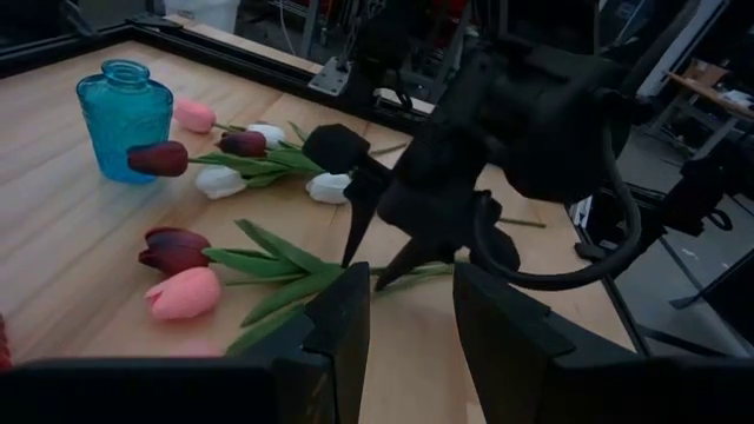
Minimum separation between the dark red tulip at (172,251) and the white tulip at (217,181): 3.2 inches
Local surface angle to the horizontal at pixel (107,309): 0°
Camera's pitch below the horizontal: 36°
